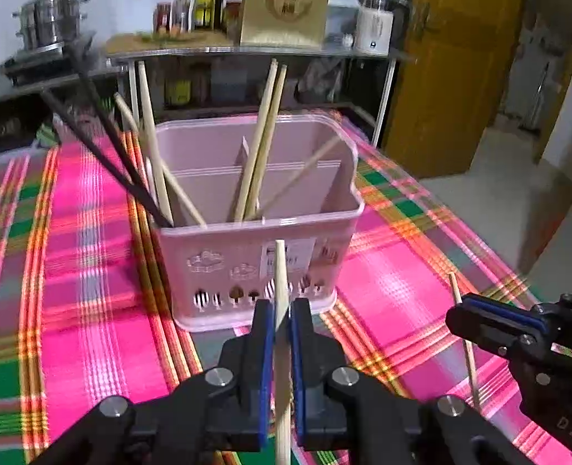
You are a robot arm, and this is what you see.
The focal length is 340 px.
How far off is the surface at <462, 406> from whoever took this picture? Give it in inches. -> 2.6 in
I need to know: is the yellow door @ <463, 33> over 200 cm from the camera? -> Nope
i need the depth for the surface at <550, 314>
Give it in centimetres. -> 13.9 cm
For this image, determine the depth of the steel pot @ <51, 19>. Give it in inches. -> 31.0 in
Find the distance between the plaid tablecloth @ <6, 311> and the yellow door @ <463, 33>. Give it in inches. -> 73.8 in
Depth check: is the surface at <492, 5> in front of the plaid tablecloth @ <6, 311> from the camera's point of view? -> Nope
